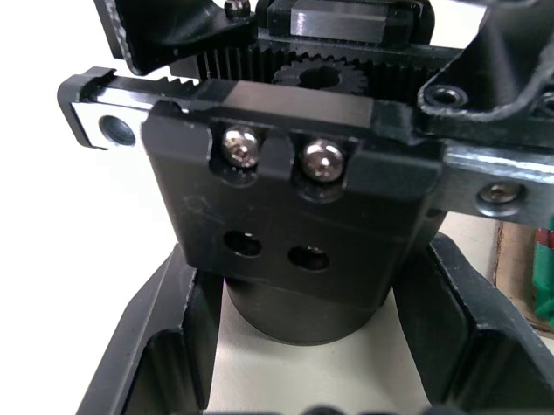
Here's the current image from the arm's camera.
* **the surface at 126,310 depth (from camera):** 6.2 cm
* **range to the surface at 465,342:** 5.9 cm
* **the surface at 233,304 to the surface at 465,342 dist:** 5.4 cm
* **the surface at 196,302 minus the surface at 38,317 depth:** -2.9 cm
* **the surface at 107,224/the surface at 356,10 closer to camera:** the surface at 356,10
